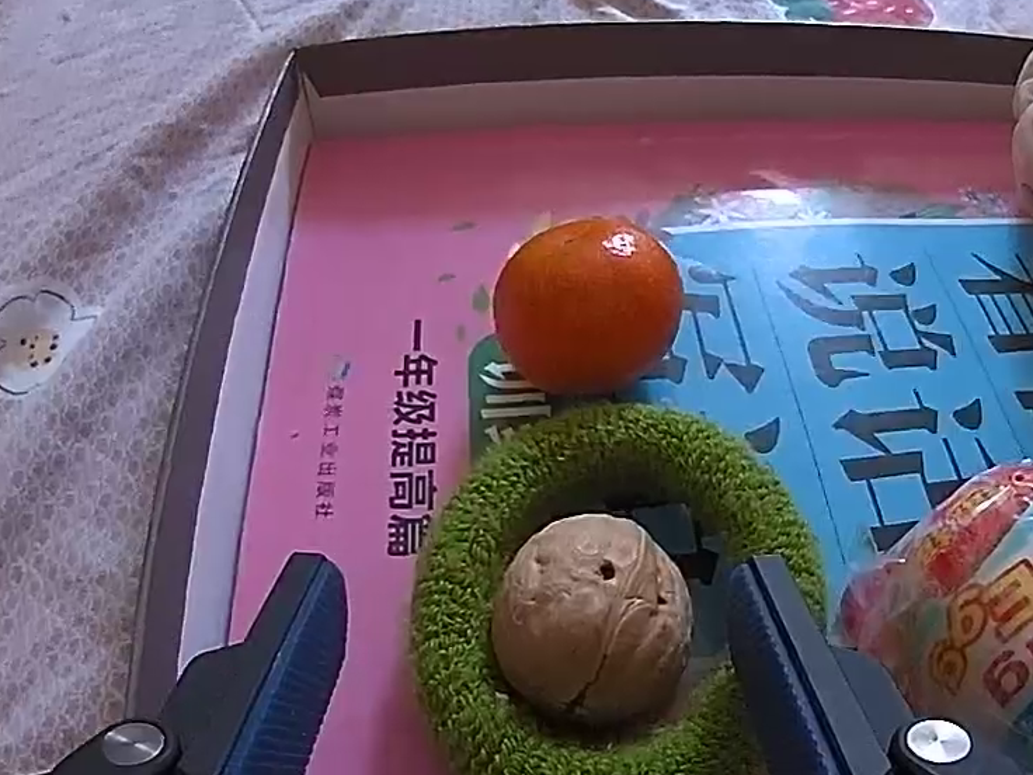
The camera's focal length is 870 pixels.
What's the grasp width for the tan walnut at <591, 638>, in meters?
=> Around 0.031 m, I'd say.
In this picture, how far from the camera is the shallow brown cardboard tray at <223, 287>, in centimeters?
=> 17.5 cm.
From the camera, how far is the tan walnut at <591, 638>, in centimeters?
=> Roughly 12.3 cm.
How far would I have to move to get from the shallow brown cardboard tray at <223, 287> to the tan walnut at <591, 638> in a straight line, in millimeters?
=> Just about 107 mm.
